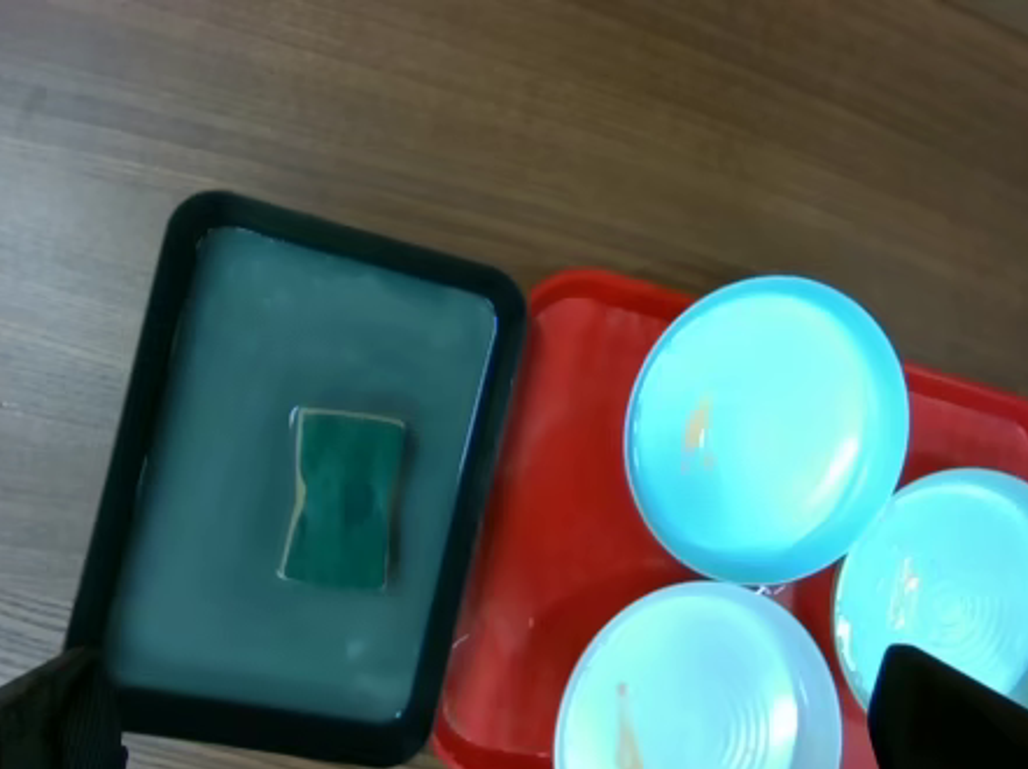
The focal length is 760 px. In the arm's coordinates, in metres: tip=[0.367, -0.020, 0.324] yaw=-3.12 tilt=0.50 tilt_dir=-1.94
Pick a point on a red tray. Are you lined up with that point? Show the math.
Red tray: at (574, 560)
Where the gripper would land: (373, 489)
Gap right in the picture ≈ 0.120 m
Gap up in the picture ≈ -0.046 m
Picture right, in the arm's axes = (cos(yaw), sin(yaw)) = (cos(-3.12), sin(-3.12)) = (-1.000, -0.022)
Picture up, in the arm's axes = (-sin(yaw), cos(yaw)) = (0.022, -1.000)
Move = gap right · picture right + gap up · picture up = 0.120 · (-1.000, -0.022) + (-0.046) · (0.022, -1.000) = (-0.121, 0.043) m
New position = tip + move = (0.367, -0.020) + (-0.121, 0.043) = (0.246, 0.023) m
Length of the move = √((-0.121)² + 0.043²) = 0.128 m
Lined up (within 0.02 m)? 0.128 ≥ 0.02, so no
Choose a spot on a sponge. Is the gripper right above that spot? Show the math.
Sponge: at (350, 443)
Where the gripper would land: (373, 489)
Gap right in the picture ≈ -0.012 m
Gap up in the picture ≈ 0.023 m
Picture right, in the arm's axes = (cos(yaw), sin(yaw)) = (cos(-3.12), sin(-3.12)) = (-1.000, -0.022)
Picture up, in the arm's axes = (-sin(yaw), cos(yaw)) = (0.022, -1.000)
Move = gap right · picture right + gap up · picture up = -0.012 · (-1.000, -0.022) + 0.023 · (0.022, -1.000) = (0.013, -0.023) m
New position = tip + move = (0.367, -0.020) + (0.013, -0.023) = (0.380, -0.043) m
Length of the move = √(0.013² + (-0.023)²) = 0.026 m
Lined up (within 0.02 m)? 0.026 ≥ 0.02, so no
